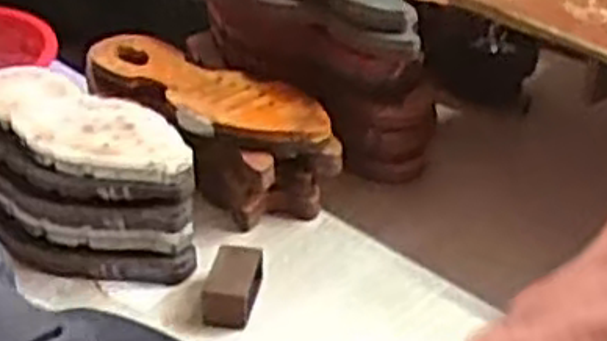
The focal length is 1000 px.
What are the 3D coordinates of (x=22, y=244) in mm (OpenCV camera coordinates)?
(-242, 64, 861)

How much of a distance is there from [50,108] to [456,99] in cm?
45.2

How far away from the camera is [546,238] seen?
0.973 m

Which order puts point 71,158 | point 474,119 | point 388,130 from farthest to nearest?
point 474,119
point 388,130
point 71,158

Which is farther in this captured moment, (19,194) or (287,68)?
(287,68)

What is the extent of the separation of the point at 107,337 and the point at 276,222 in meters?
0.490

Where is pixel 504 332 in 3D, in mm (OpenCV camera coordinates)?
(65, 52, 326)

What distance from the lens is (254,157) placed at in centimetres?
88.6

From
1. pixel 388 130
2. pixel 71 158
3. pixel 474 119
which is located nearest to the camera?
pixel 71 158

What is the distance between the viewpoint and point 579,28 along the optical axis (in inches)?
32.79

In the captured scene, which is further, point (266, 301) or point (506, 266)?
point (506, 266)

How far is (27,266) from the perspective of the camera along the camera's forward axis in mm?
858

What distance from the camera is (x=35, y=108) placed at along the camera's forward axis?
0.866 metres

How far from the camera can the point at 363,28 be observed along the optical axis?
2.863ft

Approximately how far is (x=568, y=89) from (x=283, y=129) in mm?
380

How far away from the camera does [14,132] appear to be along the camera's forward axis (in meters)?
0.858

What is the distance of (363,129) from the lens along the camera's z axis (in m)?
0.933

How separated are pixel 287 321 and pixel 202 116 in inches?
8.54

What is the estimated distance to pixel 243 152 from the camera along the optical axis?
0.884 metres

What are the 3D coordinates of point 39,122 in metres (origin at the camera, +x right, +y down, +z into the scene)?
(-0.223, -0.040, 0.845)

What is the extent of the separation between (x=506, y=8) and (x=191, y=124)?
0.296 m

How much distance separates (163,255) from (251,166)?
0.112 metres
